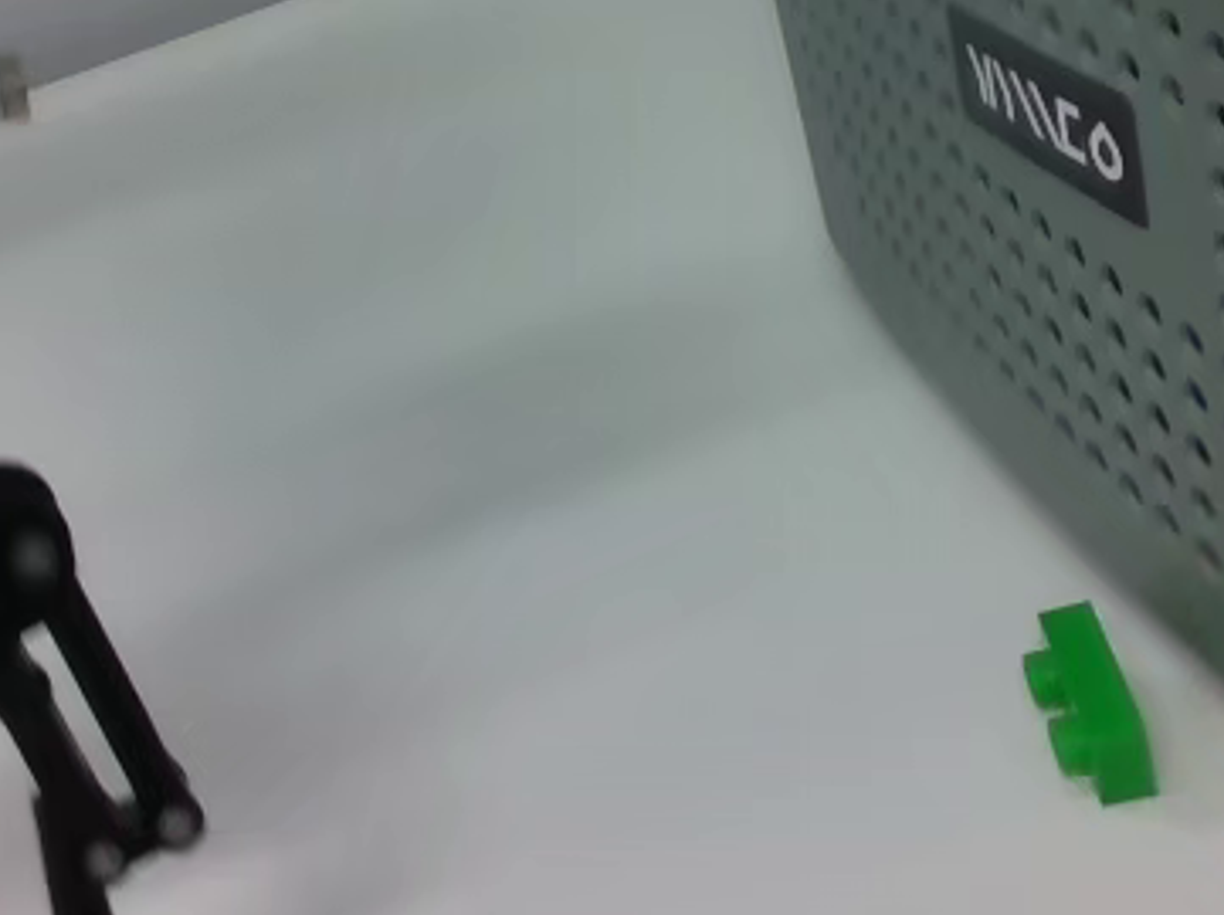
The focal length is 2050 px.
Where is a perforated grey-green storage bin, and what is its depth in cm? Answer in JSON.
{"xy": [1218, 164], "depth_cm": 27.1}
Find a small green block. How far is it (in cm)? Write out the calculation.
Pixel: (1096, 726)
Edge pixels: (1048, 611), (1124, 800)
Size in pixels = √((1124 - 1048)² + (800 - 611)²) = 204 px
Actual size ≈ 3.3 cm
Distance = focal length · actual size / size in pixels = 2050 · 3.3 / 204 = 33.2 cm
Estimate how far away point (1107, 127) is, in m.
0.29
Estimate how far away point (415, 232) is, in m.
0.54
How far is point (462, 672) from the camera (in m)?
0.39
